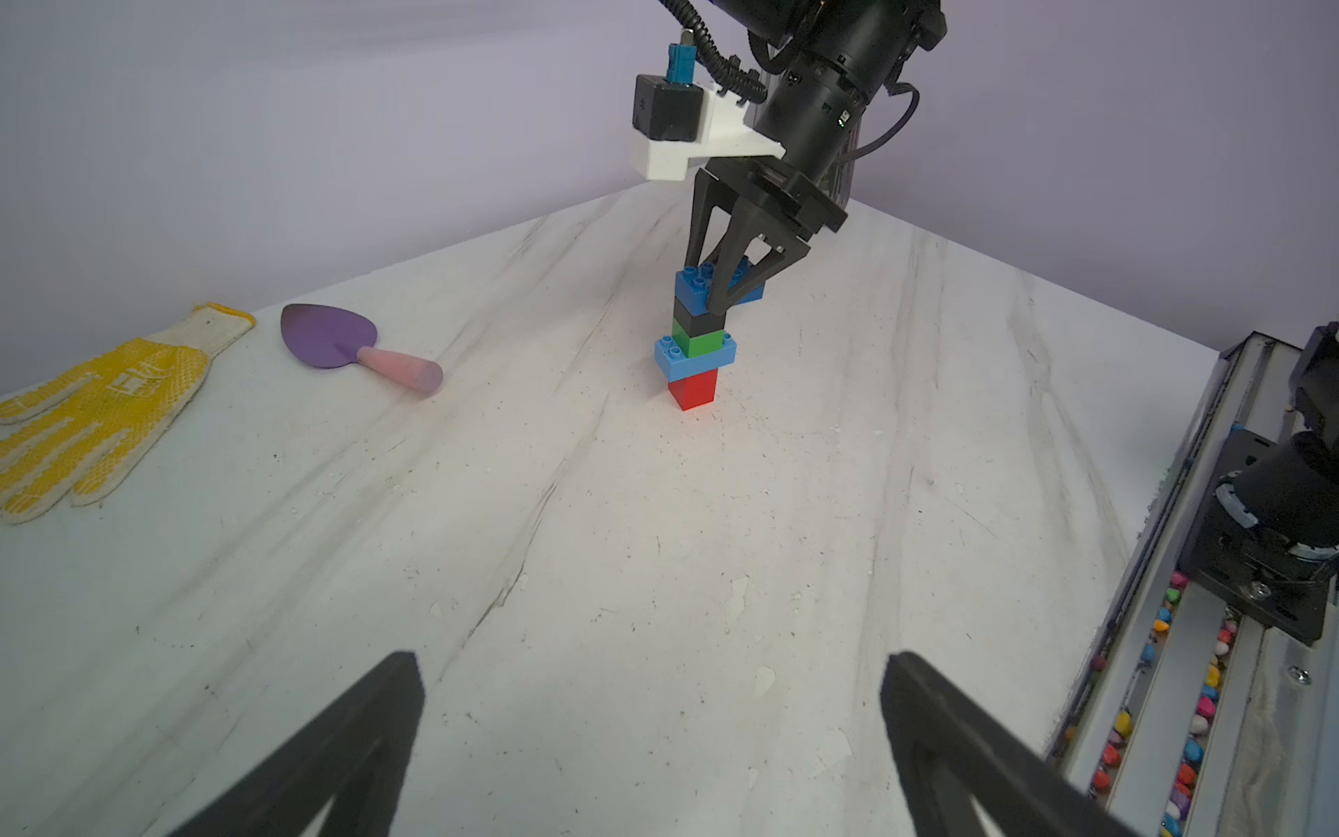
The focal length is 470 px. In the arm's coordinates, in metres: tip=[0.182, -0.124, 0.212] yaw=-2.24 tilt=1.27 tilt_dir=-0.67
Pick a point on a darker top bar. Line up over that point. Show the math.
Darker top bar: pixel (692, 283)
Going straight down, the gripper lands at: (653, 828)
Offset right in the picture ≈ 0.025 m
Offset up in the picture ≈ 0.290 m
Picture right, in the arm's axes = (cos(yaw), sin(yaw)) = (cos(-2.24), sin(-2.24)) = (-0.620, -0.784)
Picture up, in the arm's axes = (-sin(yaw), cos(yaw)) = (0.784, -0.620)
Move = offset right * picture right + offset up * picture up = 0.025 * (-0.620, -0.784) + 0.290 * (0.784, -0.620) = (0.212, -0.199) m
Target = tip + move = (0.182, -0.124) + (0.212, -0.199) = (0.394, -0.323) m
Length of the move = sqrt(0.212^2 + (-0.199)^2) = 0.291 m
Lined up already (within 0.02 m)? 0.291 >= 0.02, so no
